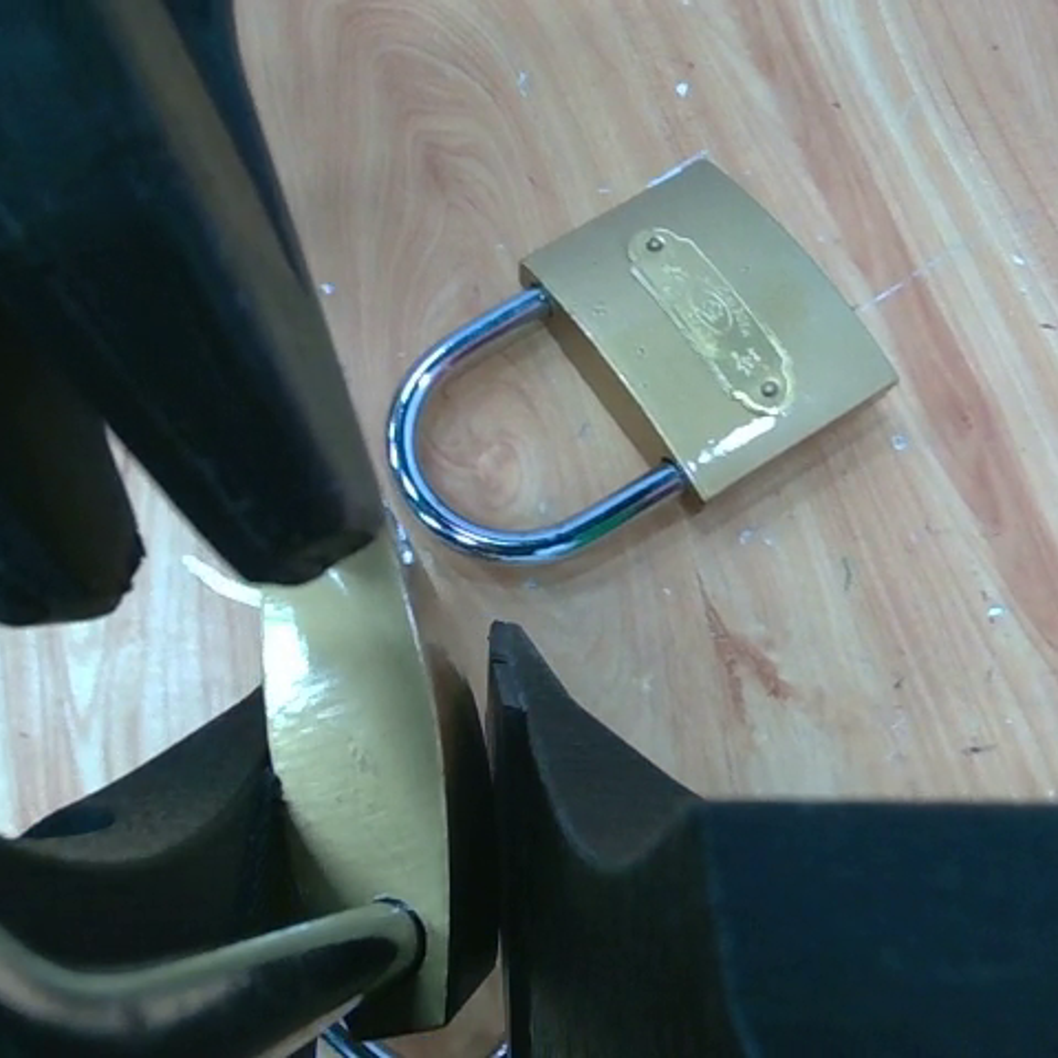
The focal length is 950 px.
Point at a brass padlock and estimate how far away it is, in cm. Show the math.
Location: (704, 325)
Endpoints: (411, 505), (809, 260)
Span in pixels = √((809 − 411)² + (505 − 260)²) = 467 px
Physical span ≈ 9.8 cm
Depth = focal length × physical span ÷ span in pixels = 950 × 9.8 ÷ 467 = 19.9 cm
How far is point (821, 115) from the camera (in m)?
0.230
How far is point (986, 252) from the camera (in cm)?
21.6
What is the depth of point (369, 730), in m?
0.092
